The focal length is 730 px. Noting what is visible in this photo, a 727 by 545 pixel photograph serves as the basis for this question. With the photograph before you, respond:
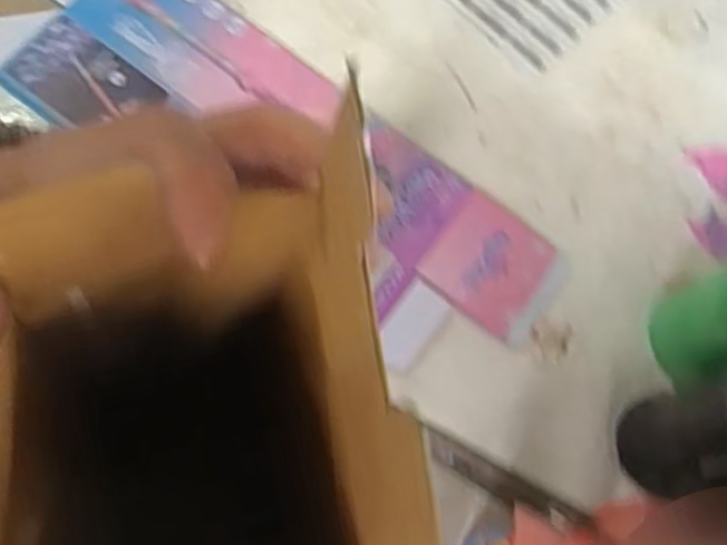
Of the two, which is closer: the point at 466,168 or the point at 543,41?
the point at 466,168

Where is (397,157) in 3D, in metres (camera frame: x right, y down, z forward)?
(0.029, -0.106, 0.690)

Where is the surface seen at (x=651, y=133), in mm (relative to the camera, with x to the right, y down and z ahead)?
(293, -142, 798)

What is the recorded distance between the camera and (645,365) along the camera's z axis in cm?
69.3

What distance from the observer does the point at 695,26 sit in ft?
2.85

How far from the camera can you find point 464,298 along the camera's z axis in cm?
67.0

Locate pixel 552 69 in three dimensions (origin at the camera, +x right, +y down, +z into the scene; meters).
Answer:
(0.194, -0.211, 0.801)

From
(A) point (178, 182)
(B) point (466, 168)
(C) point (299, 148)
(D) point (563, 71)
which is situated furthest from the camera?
(D) point (563, 71)

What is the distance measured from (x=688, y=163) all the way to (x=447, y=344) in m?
0.34

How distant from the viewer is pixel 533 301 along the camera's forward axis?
0.69 m

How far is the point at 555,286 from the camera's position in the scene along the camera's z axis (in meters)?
0.70

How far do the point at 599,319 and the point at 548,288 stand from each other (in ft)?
0.18

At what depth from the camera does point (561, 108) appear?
2.570 feet

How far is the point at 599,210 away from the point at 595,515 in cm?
29.2

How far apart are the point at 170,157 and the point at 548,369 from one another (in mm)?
556

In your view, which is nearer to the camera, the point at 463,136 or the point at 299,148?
the point at 299,148

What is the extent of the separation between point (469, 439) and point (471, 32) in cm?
42.5

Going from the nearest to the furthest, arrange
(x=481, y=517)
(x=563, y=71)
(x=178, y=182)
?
(x=178, y=182) → (x=481, y=517) → (x=563, y=71)

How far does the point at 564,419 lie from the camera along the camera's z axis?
0.65 meters

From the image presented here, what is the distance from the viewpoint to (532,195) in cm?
72.8

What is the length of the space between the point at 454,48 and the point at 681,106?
9.89 inches

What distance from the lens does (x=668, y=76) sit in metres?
0.83

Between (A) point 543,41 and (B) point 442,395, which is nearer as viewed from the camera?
(B) point 442,395
